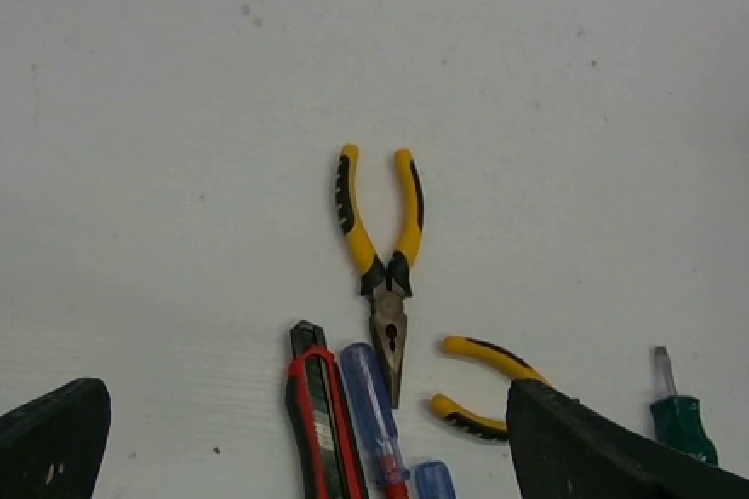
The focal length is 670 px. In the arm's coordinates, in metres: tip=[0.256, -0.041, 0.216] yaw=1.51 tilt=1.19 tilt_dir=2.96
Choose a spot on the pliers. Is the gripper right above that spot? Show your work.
Pliers: at (385, 285)
Where the gripper would land: (209, 465)
Gap right in the image: about 0.099 m
Gap up in the image: about 0.105 m
Image right, in the arm's axes = (cos(yaw), sin(yaw)) = (cos(1.51), sin(1.51)) = (0.061, 0.998)
Image up, in the arm's axes = (-sin(yaw), cos(yaw)) = (-0.998, 0.061)
Move = gap right * image right + gap up * image up = 0.099 * (0.061, 0.998) + 0.105 * (-0.998, 0.061) = (-0.099, 0.105) m
New position = tip + move = (0.256, -0.041) + (-0.099, 0.105) = (0.157, 0.064) m
Length of the move = sqrt((-0.099)^2 + 0.105^2) = 0.144 m
Lined up (within 0.02 m)? 0.144 >= 0.02, so no
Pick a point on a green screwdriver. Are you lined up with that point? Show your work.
Green screwdriver: at (676, 412)
Where the gripper would land: (209, 465)
Gap right in the image: about 0.288 m
Gap up in the image: about 0.034 m
Image right, in the arm's axes = (cos(yaw), sin(yaw)) = (cos(1.51), sin(1.51)) = (0.061, 0.998)
Image up, in the arm's axes = (-sin(yaw), cos(yaw)) = (-0.998, 0.061)
Move = gap right * image right + gap up * image up = 0.288 * (0.061, 0.998) + 0.034 * (-0.998, 0.061) = (-0.016, 0.289) m
New position = tip + move = (0.256, -0.041) + (-0.016, 0.289) = (0.240, 0.248) m
Length of the move = sqrt((-0.016)^2 + 0.289^2) = 0.289 m
Lined up (within 0.02 m)? 0.289 >= 0.02, so no
